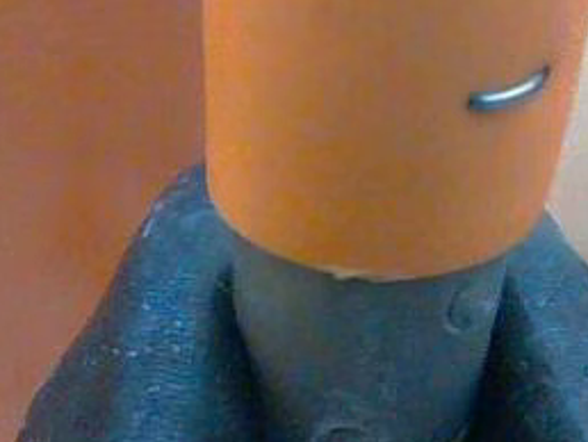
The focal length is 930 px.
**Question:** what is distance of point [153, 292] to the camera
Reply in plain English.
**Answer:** Maybe 2.7 inches.

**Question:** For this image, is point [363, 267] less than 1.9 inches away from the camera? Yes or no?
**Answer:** no

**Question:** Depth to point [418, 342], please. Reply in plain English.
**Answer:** 2.6 inches or so.

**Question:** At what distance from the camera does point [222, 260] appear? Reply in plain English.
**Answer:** It's 2.8 inches away.

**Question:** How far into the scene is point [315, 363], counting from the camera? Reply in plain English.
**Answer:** It's roughly 2.6 inches from the lens.

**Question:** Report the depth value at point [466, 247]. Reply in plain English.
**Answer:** Point [466, 247] sits about 2.4 inches away.

